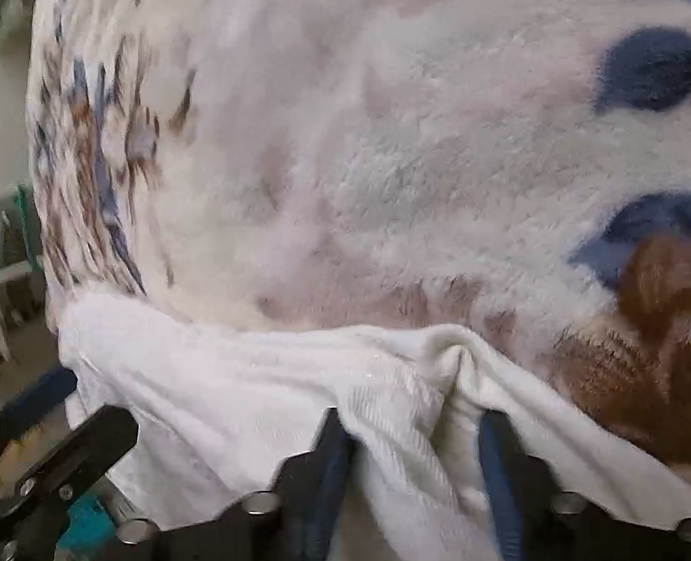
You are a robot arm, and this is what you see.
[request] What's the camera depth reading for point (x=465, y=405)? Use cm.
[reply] 11.1
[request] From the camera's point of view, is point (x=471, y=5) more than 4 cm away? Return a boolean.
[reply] true
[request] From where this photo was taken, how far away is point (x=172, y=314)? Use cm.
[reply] 22.8
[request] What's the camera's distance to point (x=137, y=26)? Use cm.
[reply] 18.8
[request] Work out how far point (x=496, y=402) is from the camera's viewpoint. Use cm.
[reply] 10.6
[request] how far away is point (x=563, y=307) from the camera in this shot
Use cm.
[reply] 9.2
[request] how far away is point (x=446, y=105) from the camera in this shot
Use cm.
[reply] 9.7
